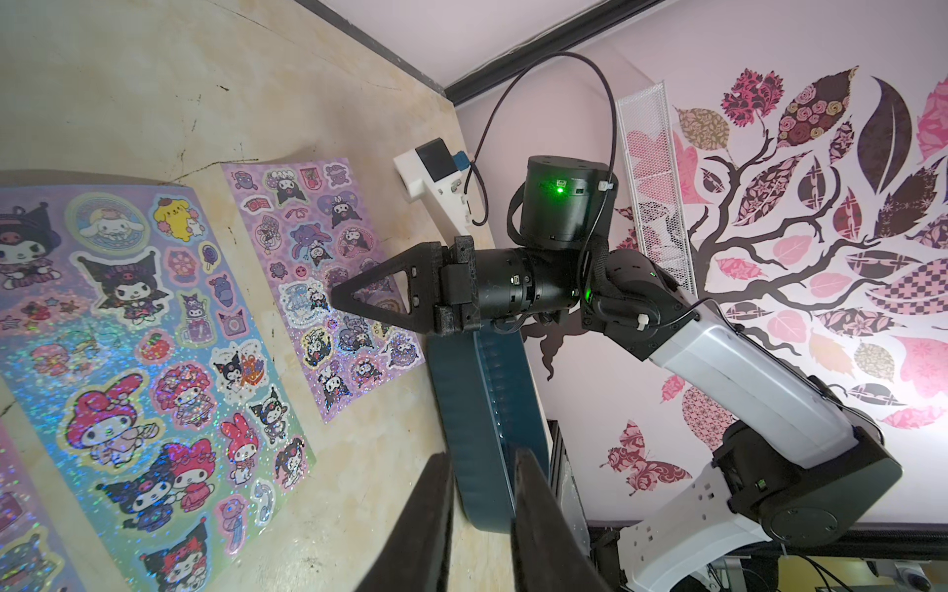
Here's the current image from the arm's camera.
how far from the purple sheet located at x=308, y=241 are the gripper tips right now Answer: 8.2 inches
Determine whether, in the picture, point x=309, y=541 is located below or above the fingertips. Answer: below
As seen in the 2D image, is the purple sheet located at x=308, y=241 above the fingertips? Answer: yes
